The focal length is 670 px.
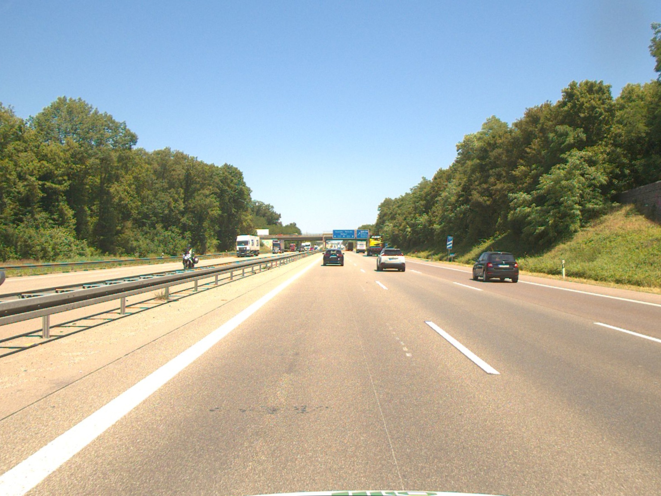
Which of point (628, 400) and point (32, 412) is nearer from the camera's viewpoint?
point (32, 412)

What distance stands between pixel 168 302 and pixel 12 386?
11.0 metres

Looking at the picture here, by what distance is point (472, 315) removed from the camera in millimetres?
15657

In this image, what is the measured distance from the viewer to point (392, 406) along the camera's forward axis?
6488 millimetres

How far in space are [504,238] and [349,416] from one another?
230 ft

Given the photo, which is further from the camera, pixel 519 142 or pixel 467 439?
pixel 519 142

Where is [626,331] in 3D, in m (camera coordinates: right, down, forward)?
(5.62, 1.52, 12.54)

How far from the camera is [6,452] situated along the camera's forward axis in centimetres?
505

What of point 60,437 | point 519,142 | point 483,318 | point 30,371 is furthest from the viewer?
point 519,142

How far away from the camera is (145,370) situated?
838cm

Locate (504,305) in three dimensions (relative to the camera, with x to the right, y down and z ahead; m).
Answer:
(4.80, 1.51, 18.30)

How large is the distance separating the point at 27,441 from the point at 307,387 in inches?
117

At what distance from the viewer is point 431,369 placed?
859 cm

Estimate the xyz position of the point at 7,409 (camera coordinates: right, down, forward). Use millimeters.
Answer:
(-3018, 1441, 6332)

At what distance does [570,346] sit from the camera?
1063cm

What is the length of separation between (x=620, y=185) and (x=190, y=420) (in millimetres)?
54198

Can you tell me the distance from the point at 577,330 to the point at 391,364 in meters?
5.61

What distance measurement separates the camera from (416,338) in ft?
37.5

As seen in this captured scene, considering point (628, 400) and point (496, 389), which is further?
point (496, 389)

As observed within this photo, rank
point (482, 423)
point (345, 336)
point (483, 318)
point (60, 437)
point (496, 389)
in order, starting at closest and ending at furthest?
point (60, 437), point (482, 423), point (496, 389), point (345, 336), point (483, 318)

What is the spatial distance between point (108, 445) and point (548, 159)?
55.8m

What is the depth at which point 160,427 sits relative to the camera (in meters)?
5.71

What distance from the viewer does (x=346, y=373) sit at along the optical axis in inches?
328
